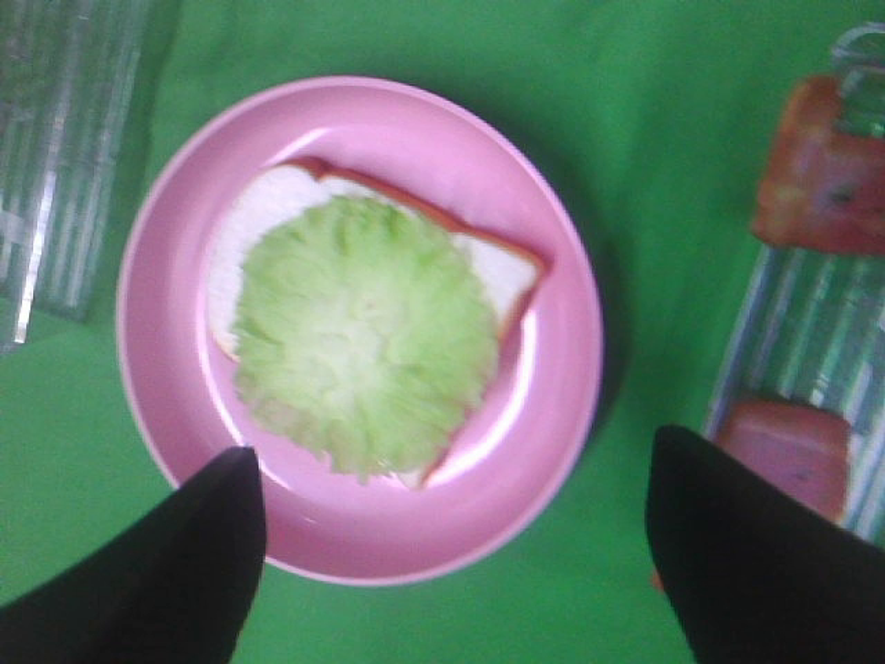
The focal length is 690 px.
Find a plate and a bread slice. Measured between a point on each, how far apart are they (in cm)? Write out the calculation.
Plate: at (339, 529), depth ≈ 30.8 cm
Bread slice: at (291, 187), depth ≈ 28.1 cm
Difference across the image ≈ 14.8 cm
Depth difference = 30.8 - 28.1 = 2.7 cm
Straight-line distance = sqrt(difference across the image^2 + depth difference^2) = sqrt(14.8^2 + 2.7^2) = 15.0 cm
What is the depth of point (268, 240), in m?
0.285
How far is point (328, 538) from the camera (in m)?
0.305
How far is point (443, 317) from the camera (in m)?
0.267
